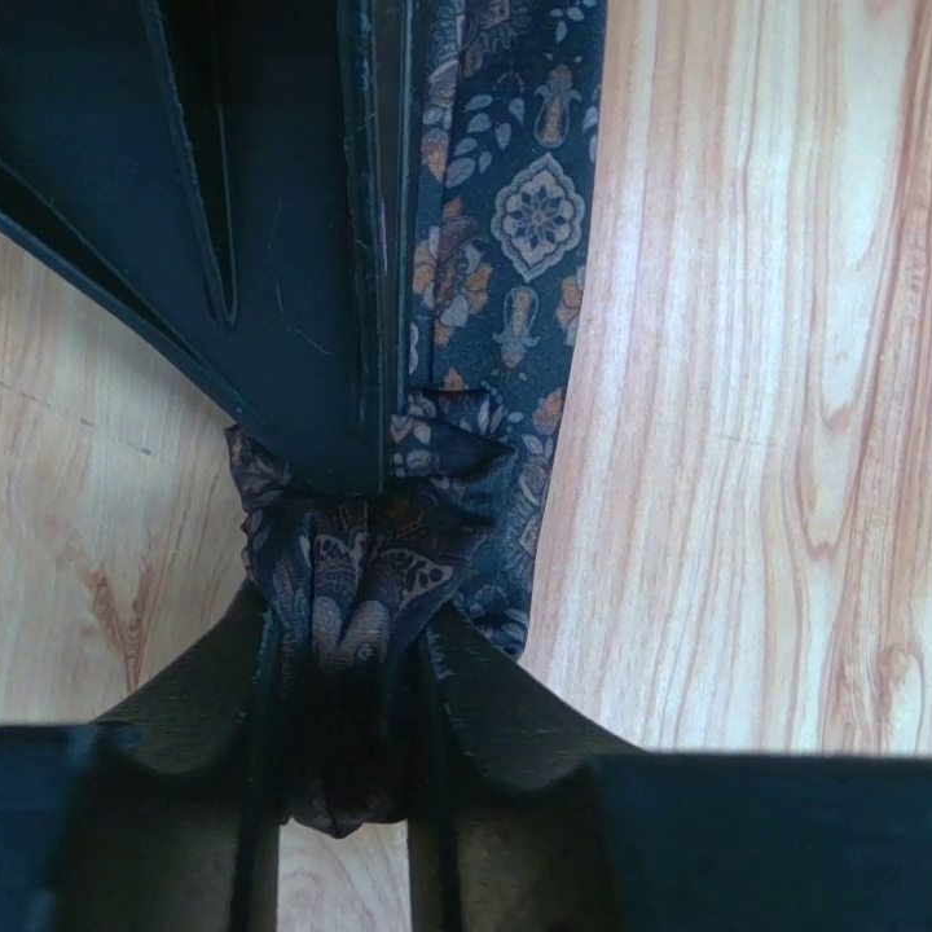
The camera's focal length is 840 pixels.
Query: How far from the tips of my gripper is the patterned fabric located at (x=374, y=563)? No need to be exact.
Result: 3 centimetres
